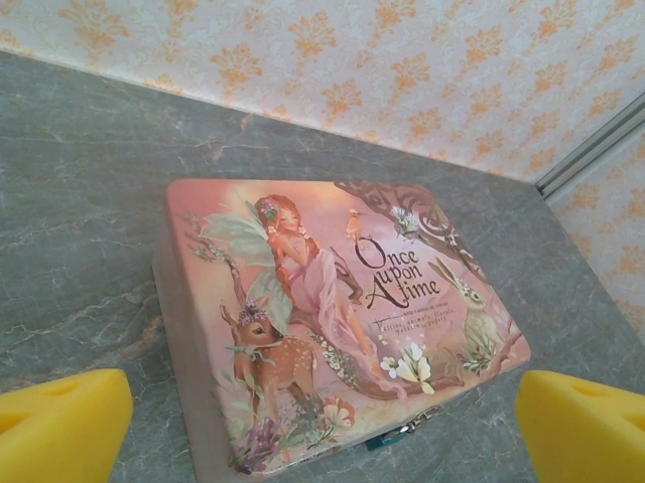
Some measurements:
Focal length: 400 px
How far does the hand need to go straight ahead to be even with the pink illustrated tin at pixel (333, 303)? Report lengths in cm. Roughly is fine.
~14 centimeters

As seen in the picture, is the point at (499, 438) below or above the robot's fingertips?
below

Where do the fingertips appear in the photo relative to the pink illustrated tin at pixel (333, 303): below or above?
below

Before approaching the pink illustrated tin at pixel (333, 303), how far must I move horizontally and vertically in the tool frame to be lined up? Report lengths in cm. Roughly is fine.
1 centimeter right, 7 centimeters down

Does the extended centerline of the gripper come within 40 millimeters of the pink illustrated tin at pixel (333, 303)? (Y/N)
N

